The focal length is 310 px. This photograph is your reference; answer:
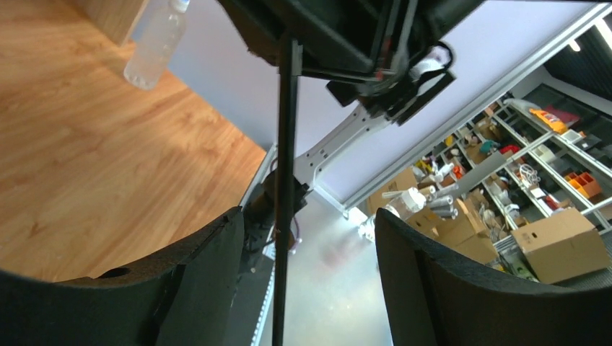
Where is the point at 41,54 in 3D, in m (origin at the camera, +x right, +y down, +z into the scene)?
(-0.469, -0.211, 0.535)

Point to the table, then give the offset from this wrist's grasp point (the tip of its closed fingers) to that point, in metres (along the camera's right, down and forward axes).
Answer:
[86, 158], offset (-0.345, -0.044, 0.326)

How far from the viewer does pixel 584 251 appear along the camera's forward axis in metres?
3.31

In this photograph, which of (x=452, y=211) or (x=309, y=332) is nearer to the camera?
(x=309, y=332)

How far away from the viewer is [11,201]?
1.222 feet

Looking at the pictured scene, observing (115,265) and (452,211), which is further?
(452,211)

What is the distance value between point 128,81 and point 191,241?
685 mm

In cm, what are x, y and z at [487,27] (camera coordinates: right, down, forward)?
(39.4, -33.4, 69.1)

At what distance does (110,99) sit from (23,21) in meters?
0.19

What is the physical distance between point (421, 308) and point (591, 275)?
4.65 metres

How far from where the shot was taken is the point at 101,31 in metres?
0.69

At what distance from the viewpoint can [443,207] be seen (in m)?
2.58

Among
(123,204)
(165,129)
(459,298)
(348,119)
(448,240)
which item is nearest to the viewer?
(459,298)

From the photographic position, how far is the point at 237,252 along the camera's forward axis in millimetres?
133

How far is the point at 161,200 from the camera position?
1.718ft

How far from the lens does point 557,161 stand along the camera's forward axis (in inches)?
171.64

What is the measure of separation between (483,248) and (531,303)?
10.426 feet

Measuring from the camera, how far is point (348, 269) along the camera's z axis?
78.0cm
